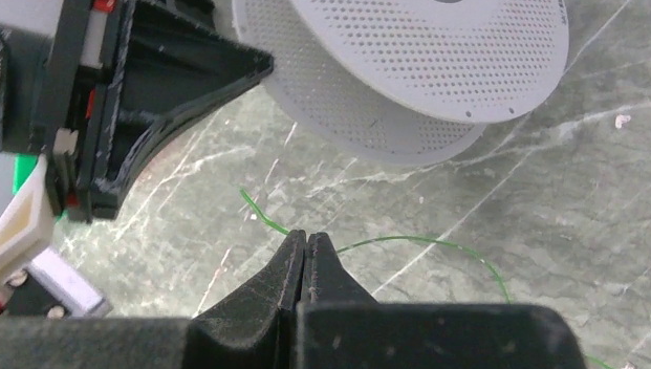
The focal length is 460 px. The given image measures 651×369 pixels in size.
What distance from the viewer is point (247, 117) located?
50.0cm

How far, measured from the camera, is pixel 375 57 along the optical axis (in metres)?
0.193

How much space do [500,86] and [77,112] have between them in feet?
0.622

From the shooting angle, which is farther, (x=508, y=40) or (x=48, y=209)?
(x=508, y=40)

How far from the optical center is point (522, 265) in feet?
0.971

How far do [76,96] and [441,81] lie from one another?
0.156 metres

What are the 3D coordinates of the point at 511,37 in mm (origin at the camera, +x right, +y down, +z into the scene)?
(94, -75, 230)

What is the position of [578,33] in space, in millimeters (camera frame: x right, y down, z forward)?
(176, -106, 314)

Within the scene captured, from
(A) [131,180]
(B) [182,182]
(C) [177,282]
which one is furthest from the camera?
(B) [182,182]

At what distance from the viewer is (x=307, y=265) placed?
4.38 inches

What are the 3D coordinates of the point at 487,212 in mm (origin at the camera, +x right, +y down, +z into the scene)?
(114, 19, 318)

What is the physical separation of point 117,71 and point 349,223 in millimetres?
230

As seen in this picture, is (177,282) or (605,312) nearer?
(605,312)

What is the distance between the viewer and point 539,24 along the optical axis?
0.791 feet

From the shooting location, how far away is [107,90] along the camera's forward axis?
0.197m

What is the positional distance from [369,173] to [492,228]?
0.371 ft

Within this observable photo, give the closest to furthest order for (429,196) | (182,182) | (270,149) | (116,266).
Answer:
(429,196) → (270,149) → (182,182) → (116,266)

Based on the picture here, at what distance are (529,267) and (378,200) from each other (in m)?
0.126

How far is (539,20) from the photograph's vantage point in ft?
0.796

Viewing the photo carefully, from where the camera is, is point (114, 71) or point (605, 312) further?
point (605, 312)

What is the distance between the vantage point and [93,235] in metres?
0.628

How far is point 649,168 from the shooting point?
0.269 m

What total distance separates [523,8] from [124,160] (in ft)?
0.706
